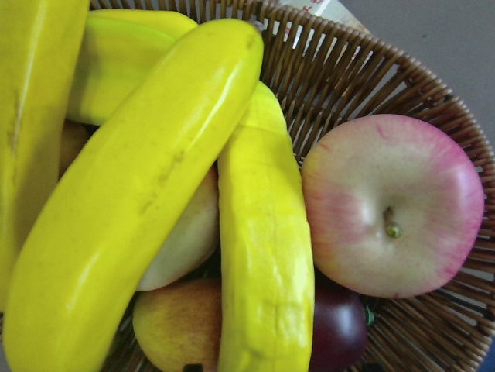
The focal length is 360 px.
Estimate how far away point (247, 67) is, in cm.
13.8
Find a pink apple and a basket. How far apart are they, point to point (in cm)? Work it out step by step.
Pink apple: pixel (394, 197), depth ≈ 14.4 cm
Basket: pixel (332, 74), depth ≈ 19.7 cm
Difference in the image plane ≈ 6.7 cm
Depth difference = 19.7 − 14.4 = 5.3 cm
Distance = √(difference in the image plane² + depth difference²) = √(6.7² + 5.3²) = 8.5 cm
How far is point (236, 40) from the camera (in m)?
0.137
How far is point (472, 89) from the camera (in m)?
0.214
